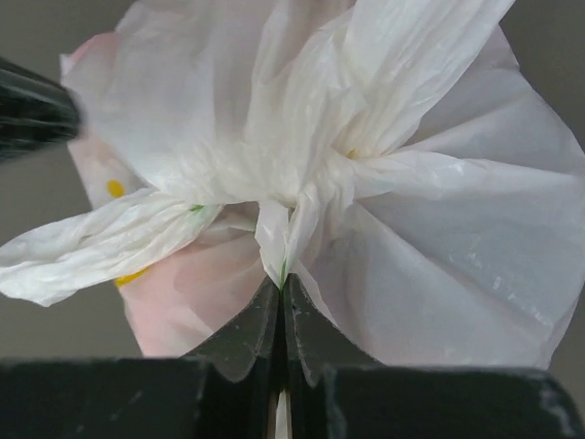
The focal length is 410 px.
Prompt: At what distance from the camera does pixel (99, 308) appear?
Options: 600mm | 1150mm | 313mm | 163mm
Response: 313mm

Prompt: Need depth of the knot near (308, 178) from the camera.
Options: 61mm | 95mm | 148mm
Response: 148mm

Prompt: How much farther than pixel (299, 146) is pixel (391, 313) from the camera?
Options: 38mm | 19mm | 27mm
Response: 38mm

